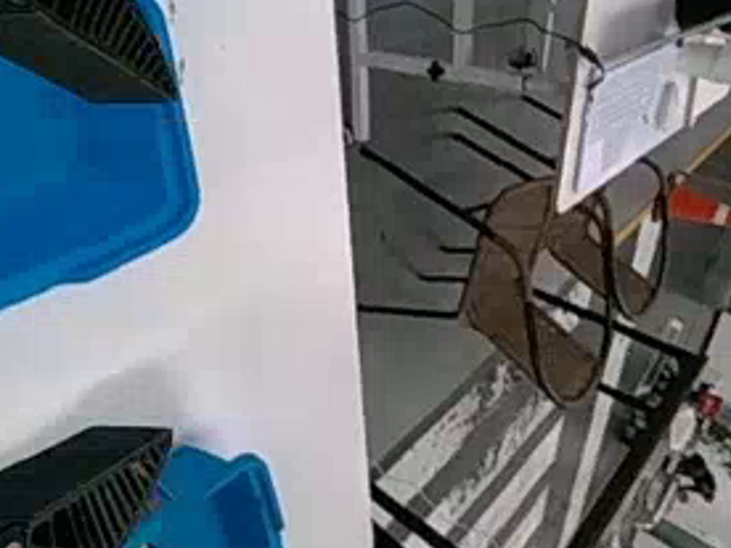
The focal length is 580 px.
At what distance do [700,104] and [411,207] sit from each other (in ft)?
2.999

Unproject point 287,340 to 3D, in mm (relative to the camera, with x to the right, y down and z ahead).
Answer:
(-74, 63, 551)

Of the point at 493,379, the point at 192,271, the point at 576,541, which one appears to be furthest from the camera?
the point at 493,379

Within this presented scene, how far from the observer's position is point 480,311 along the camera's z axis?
5.479 ft

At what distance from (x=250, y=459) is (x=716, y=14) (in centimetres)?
125.8

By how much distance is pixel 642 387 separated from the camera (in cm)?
647.3

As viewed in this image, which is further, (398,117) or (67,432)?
(398,117)

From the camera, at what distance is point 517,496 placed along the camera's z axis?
4.440 metres

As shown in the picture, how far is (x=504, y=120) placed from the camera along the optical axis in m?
2.224

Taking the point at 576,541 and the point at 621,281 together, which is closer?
the point at 576,541

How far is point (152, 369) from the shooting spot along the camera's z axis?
445 mm

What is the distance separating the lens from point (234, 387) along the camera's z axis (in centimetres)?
52.0

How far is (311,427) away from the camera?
63.4 cm

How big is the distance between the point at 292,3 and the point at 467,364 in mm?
2530

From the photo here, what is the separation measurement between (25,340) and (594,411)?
580.5 centimetres

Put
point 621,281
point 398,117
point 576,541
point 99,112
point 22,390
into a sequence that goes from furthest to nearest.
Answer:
point 621,281
point 398,117
point 576,541
point 22,390
point 99,112

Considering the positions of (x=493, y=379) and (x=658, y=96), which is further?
(x=493, y=379)

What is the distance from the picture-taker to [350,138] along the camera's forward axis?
154.8cm

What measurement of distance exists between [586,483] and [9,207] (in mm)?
6216

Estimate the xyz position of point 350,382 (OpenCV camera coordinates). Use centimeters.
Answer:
(-1.6, 12.5, 66.4)

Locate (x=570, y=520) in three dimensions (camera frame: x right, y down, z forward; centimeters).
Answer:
(197.3, 236.6, 544.1)

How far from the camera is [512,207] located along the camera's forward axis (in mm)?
1582

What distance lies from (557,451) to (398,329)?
335.4cm
